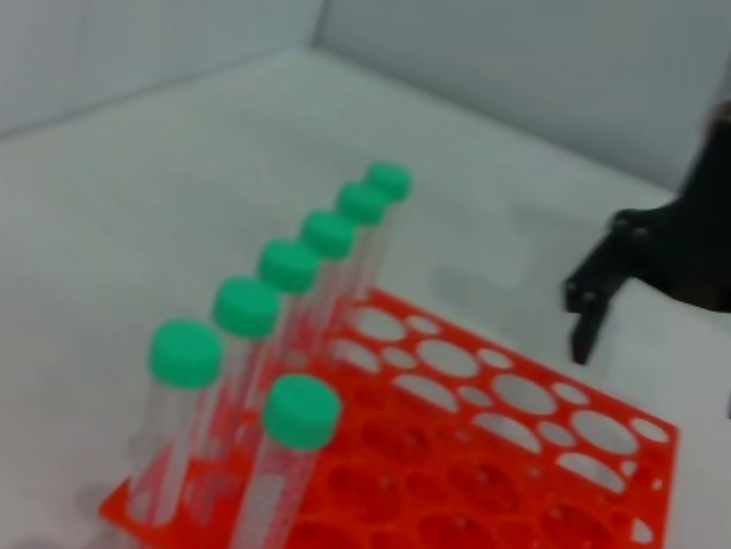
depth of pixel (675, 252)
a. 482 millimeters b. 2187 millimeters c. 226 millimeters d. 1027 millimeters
a
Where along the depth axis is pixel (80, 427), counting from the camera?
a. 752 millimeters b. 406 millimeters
b
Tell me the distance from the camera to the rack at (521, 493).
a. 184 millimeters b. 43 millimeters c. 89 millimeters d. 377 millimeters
d
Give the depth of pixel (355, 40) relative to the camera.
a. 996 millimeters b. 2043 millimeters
a
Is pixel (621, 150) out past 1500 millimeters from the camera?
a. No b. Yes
a
